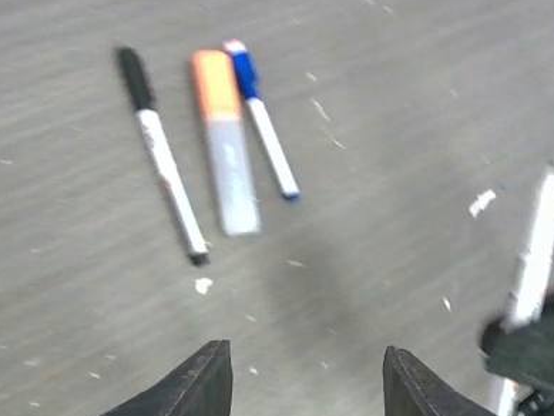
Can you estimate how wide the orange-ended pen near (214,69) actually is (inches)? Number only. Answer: 0.9
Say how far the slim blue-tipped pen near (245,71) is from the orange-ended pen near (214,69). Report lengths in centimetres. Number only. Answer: 2.3
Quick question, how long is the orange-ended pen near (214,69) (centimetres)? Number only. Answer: 11.8
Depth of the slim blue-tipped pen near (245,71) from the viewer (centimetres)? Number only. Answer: 36.5
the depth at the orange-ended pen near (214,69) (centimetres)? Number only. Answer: 35.2
